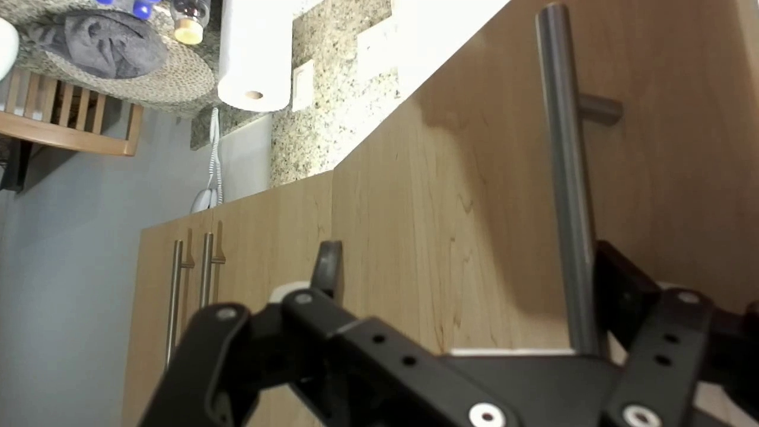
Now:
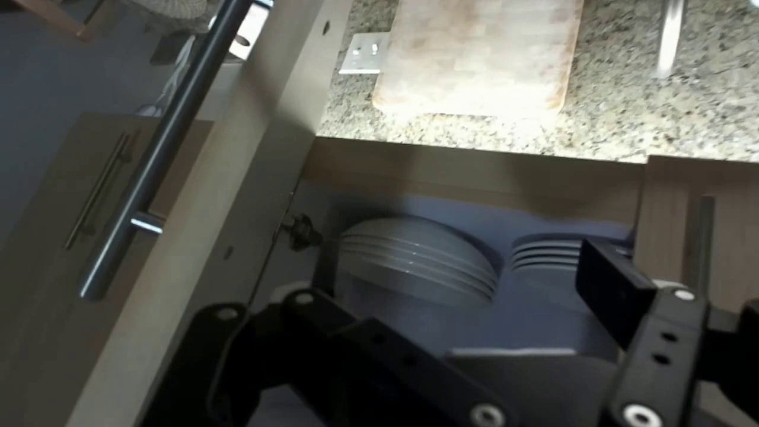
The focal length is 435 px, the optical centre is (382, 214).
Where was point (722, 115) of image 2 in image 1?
out of view
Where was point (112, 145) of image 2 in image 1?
[174, 254]
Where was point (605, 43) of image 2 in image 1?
out of view
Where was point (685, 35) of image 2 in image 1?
out of view
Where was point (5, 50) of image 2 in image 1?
[83, 189]
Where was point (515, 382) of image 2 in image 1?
on the gripper
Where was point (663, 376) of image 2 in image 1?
on the gripper
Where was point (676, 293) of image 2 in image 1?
on the gripper
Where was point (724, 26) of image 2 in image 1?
out of view
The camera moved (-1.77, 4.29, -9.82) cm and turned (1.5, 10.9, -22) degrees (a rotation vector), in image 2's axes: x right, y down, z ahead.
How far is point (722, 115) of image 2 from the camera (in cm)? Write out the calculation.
In image 1: out of view, so can't triangulate
Depth ~ 68.4 cm
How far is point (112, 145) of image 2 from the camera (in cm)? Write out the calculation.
In image 1: (174, 254)
Lens distortion: small
With the camera's turn undone = (174, 254) rotated by (-1.5, -10.9, 22) degrees = (60, 163)
Parallax in x = 60 - 112 = -52 px
Pixels from centre = 60 - 382 = -322 px
Depth = (focal length * move right - pixels from centre * move ahead) / parallax = (435 * (-1.77) - (-322) * (-9.82)) / (-52) = (-769.95 - 3162.04) / (-52) = -3931.99 / (-52) = 75.6 cm
